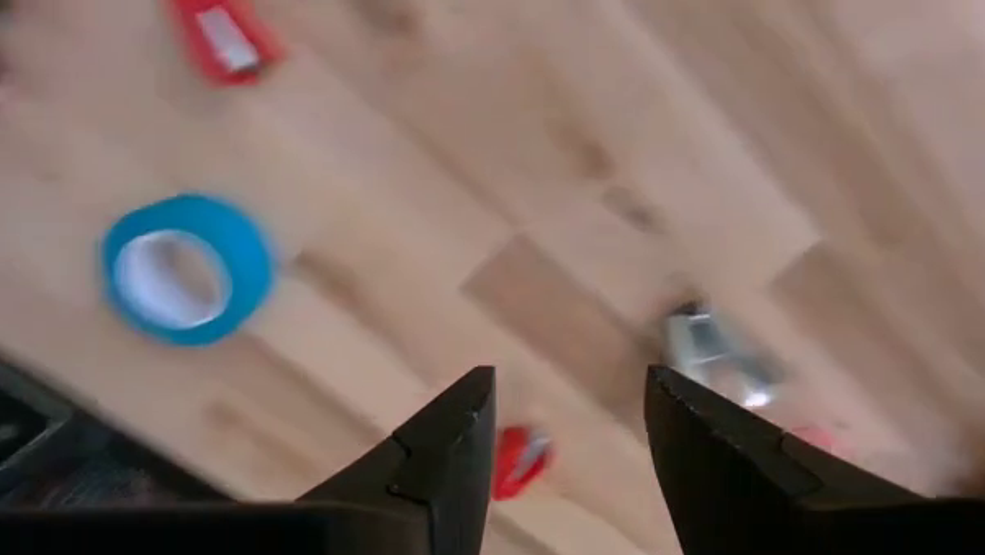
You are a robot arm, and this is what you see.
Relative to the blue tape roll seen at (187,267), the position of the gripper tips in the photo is lower.
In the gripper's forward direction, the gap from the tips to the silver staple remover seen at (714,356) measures 5.4 inches.
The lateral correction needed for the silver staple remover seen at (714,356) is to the right.
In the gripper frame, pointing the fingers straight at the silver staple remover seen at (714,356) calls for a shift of 3.2 inches right and 2.5 inches down.
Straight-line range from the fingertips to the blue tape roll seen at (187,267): 8.5 inches.
